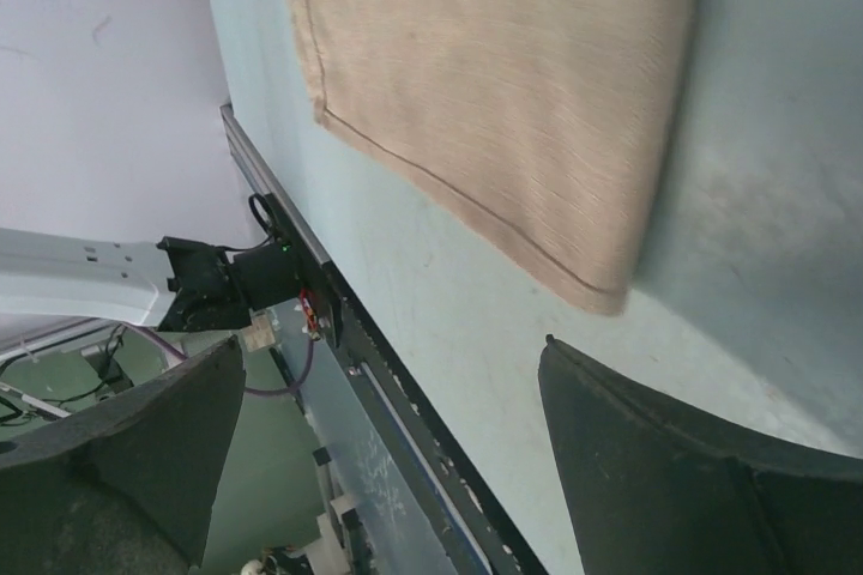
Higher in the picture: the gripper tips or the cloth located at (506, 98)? In the picture, the cloth located at (506, 98) appears higher than the gripper tips.
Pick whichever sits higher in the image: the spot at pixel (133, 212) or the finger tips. The spot at pixel (133, 212) is higher in the image.
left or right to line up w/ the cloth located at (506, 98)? Looks like right.
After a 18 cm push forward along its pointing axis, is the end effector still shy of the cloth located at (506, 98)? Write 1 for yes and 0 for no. 0
